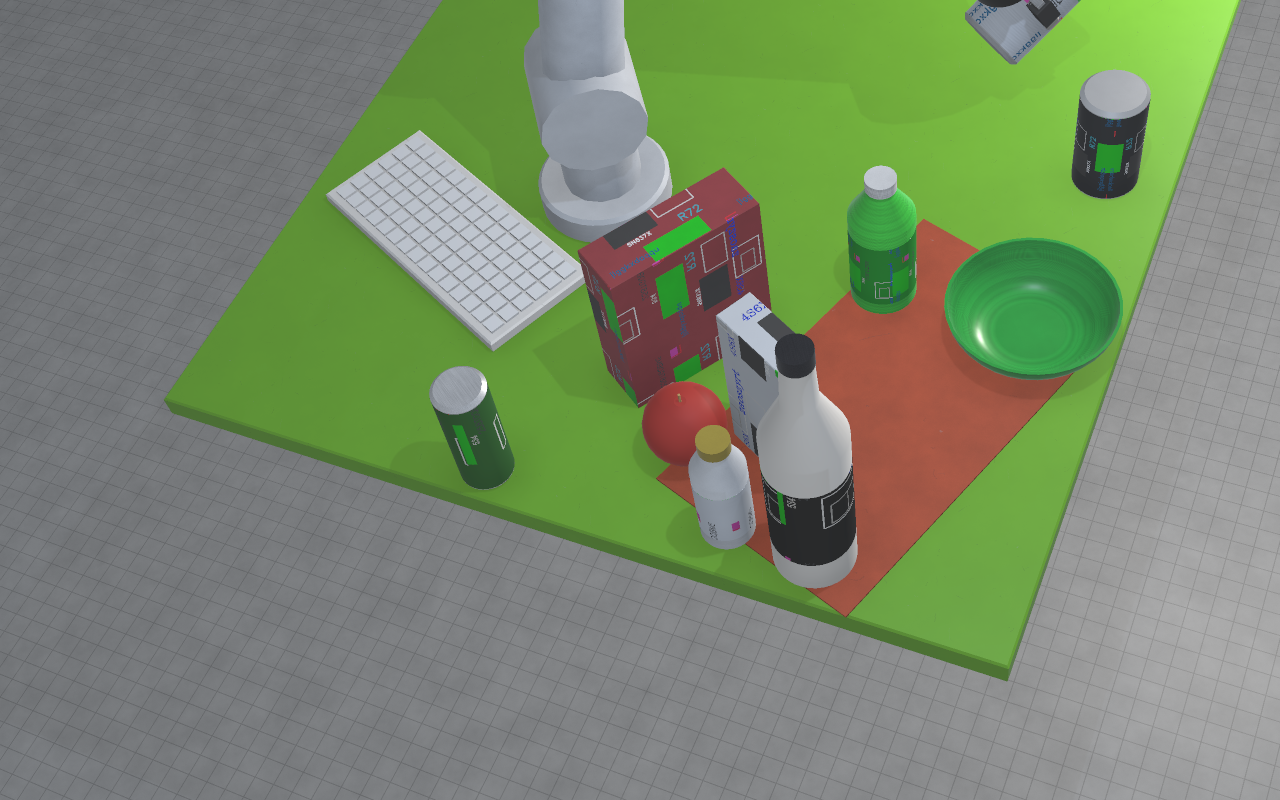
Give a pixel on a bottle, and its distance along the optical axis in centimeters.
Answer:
[882, 244], 155.0 centimeters

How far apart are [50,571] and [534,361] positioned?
55.46 inches

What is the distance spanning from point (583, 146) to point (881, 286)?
0.32 metres

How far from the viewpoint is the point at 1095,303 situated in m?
1.59

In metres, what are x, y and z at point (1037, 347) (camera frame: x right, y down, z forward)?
(0.378, -0.050, 1.582)

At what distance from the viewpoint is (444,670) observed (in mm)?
2526

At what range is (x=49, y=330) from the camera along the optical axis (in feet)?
9.97

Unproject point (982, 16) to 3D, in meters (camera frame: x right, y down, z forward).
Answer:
(0.341, -0.382, 1.660)

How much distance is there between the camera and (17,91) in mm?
3440

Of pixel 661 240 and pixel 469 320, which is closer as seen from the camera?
pixel 661 240

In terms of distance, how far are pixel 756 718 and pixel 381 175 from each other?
1.03 m

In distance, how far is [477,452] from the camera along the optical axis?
1525mm

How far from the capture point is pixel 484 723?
2.47 m

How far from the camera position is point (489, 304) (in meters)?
1.69

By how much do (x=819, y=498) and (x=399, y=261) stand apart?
1.988ft

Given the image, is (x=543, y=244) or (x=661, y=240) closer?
(x=661, y=240)

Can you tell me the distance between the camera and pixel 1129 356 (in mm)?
2688

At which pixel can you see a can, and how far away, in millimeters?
(1110,133), 1603 millimeters
